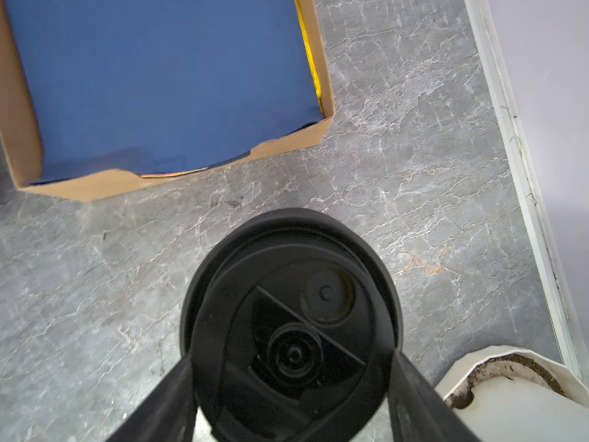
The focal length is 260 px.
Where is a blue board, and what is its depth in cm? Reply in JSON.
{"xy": [164, 82], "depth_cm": 19.0}
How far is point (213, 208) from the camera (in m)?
0.224
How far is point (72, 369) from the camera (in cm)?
20.9
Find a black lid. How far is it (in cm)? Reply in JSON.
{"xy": [291, 314], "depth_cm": 8.9}
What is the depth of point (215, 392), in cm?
8.6
